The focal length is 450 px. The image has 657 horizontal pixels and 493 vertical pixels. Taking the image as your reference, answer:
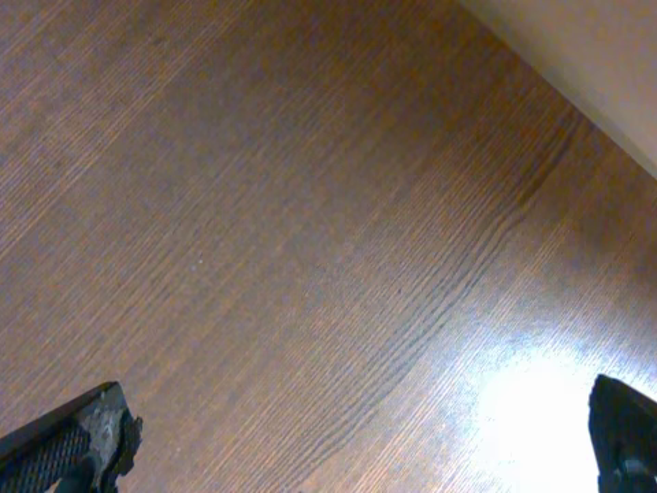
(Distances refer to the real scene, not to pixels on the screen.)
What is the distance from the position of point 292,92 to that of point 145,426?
0.265 metres

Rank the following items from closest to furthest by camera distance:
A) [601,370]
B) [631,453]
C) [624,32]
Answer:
[631,453], [624,32], [601,370]

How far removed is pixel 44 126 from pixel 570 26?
1.294 feet

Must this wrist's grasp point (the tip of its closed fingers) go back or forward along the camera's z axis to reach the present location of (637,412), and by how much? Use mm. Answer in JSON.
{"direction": "back", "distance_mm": 21}

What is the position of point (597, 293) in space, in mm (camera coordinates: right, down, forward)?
(219, 38, 353)

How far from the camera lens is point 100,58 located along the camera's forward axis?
333 mm

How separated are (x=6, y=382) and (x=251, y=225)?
195 mm

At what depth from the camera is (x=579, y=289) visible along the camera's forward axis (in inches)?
13.84

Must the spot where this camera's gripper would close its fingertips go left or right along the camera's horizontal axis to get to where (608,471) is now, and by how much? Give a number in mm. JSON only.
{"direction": "right", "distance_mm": 51}

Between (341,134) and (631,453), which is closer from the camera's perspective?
(631,453)

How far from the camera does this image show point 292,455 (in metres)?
0.317

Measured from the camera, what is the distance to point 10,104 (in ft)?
1.058

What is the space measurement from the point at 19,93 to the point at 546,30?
0.399 m

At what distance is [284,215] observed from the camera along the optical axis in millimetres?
334

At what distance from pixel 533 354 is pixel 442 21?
28.0cm

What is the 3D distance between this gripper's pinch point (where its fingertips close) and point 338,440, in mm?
249

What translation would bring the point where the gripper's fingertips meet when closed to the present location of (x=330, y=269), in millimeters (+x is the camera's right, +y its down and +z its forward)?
(-1, -18, 238)

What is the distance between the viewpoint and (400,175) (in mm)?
346

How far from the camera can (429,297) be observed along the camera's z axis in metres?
0.338

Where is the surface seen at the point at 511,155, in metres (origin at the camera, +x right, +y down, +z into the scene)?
(0.150, -0.075, 0.358)

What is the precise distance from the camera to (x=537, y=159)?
36.0cm

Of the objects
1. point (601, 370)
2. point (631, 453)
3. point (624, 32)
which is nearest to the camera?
point (631, 453)

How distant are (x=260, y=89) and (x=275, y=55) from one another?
3.1cm

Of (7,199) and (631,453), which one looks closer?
(631,453)

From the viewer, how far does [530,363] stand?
0.341m

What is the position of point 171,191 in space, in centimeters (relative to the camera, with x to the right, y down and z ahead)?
(-11.4, -4.1, 32.7)

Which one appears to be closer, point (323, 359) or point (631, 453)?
point (631, 453)
